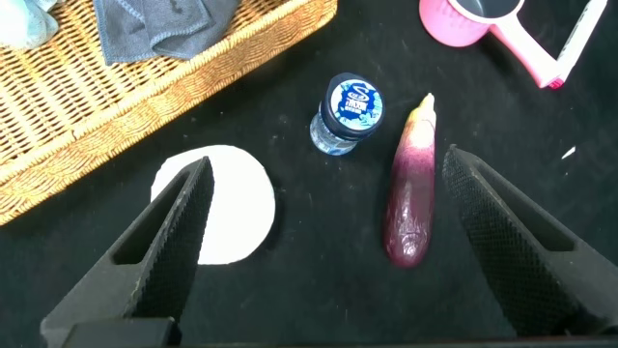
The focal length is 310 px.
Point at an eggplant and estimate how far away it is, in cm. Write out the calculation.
Pixel: (410, 197)
Opposite edges: (404, 266), (419, 104)
Size in pixels = √((419 - 404)² + (266 - 104)²) = 163 px
Real size ≈ 15.3 cm
Depth = focal length · real size / size in pixels = 310 · 15.3 / 163 = 29.1 cm
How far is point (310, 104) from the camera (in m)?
0.309
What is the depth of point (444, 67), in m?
0.331
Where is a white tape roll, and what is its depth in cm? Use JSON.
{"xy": [227, 202], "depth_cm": 26.8}
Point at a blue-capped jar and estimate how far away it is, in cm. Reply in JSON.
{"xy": [349, 114], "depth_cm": 22.8}
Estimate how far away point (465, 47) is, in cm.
33.7
